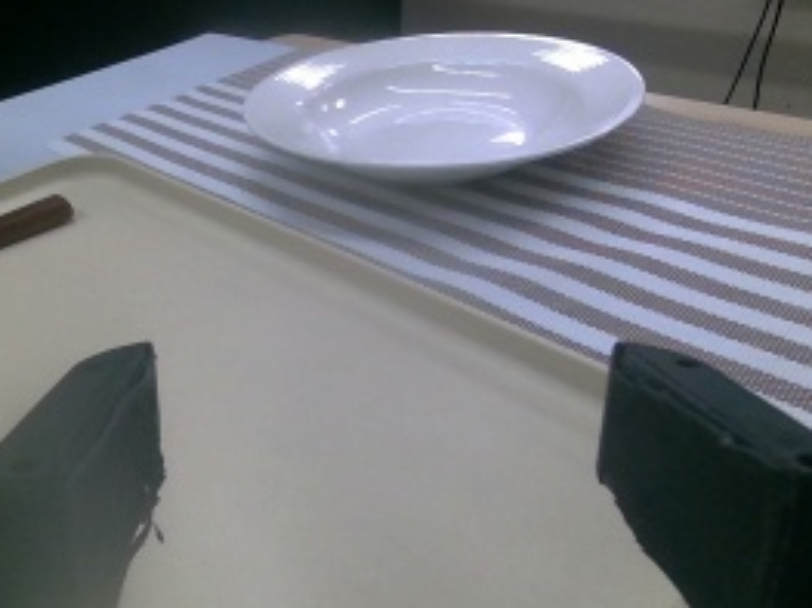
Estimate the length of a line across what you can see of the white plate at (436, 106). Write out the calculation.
Actual size ~ 19.7 cm
Opposite edges: (248, 108), (634, 108)
Size in the image = 634 - 248 = 386 px
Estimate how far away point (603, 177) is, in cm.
33.8
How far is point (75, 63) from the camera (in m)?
0.843
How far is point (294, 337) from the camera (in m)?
0.251
